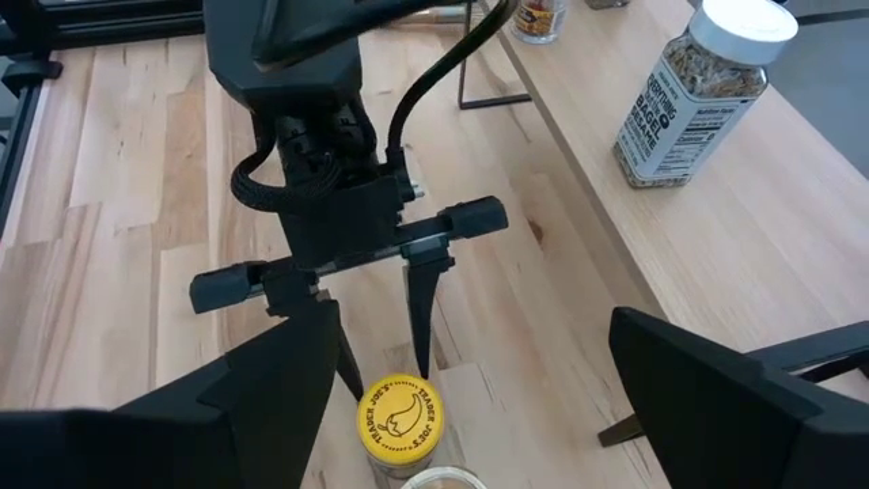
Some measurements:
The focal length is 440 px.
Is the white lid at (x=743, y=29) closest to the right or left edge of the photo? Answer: right
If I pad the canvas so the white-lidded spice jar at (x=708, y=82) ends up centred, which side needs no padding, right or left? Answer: left
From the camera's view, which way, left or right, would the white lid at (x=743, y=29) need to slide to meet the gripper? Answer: left
